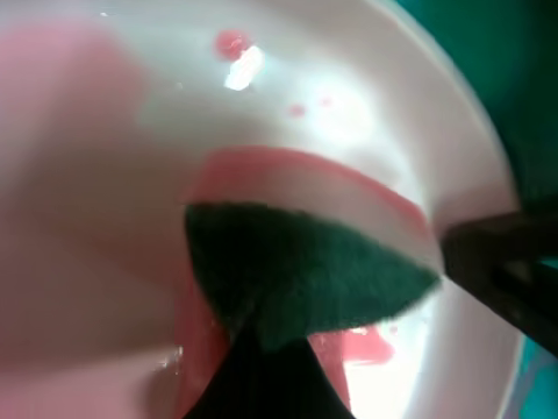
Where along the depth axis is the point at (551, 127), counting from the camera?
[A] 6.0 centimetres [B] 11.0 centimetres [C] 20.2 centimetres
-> B
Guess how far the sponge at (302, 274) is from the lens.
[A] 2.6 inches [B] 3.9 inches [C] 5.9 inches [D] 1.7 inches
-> B
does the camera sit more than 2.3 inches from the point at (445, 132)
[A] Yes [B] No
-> A
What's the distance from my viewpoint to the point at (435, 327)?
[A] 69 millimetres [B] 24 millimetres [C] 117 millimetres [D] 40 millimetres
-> C
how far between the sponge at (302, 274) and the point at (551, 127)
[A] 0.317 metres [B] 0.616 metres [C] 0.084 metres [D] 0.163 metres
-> C
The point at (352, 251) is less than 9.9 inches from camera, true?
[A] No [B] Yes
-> B
